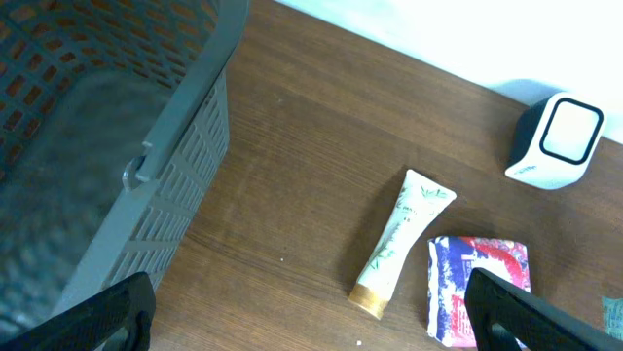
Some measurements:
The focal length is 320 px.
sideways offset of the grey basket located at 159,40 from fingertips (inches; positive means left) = +7
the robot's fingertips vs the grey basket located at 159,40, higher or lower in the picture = lower
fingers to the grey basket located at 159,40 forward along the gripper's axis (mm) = 316
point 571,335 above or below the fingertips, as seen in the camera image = below
